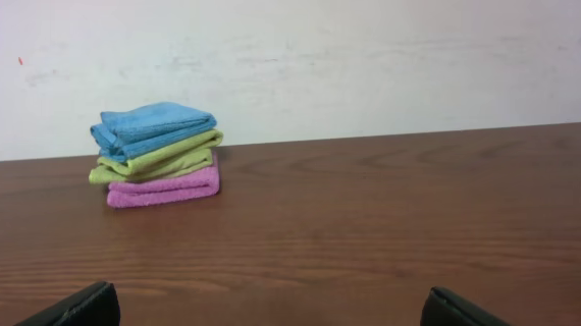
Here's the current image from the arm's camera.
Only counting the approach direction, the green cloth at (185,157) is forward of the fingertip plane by 38 cm.
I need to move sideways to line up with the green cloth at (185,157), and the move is 12 cm left.
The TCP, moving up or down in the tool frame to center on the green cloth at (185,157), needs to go 11 cm down.
